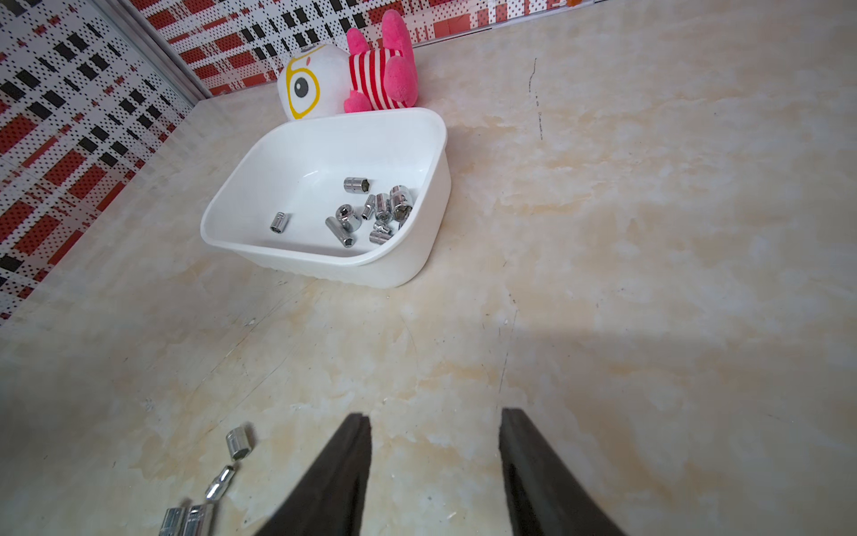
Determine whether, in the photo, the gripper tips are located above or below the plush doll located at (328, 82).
Below.
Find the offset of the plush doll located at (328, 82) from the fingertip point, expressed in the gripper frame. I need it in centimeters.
13.1 cm to the left, 10.9 cm up, 36.7 cm forward.
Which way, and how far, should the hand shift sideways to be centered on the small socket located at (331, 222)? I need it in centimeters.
11.0 cm to the left.
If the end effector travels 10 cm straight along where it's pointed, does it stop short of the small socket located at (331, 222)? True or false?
True.
